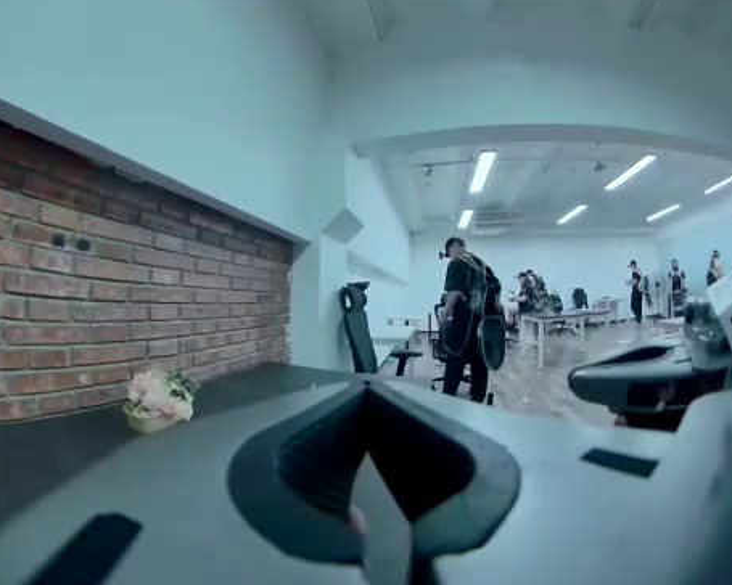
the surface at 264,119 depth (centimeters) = 91
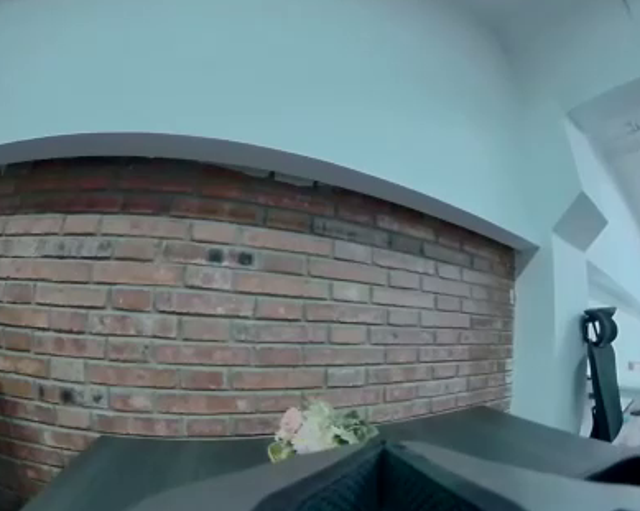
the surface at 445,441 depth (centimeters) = 44
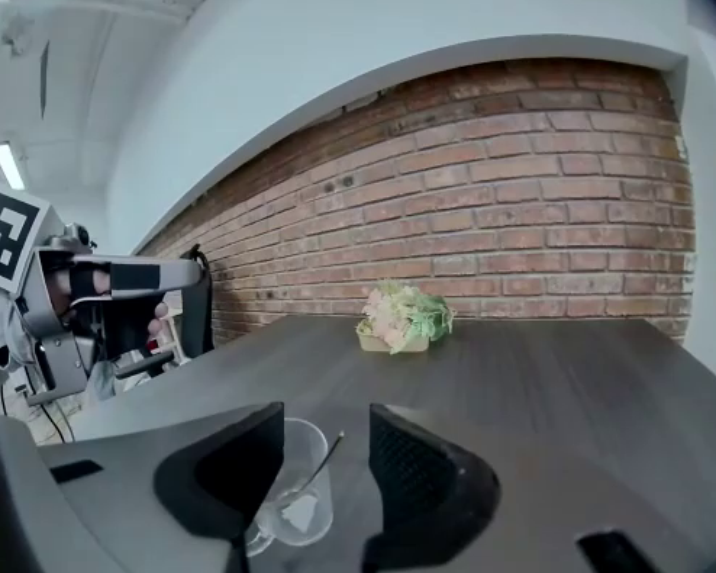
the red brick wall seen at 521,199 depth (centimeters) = 47
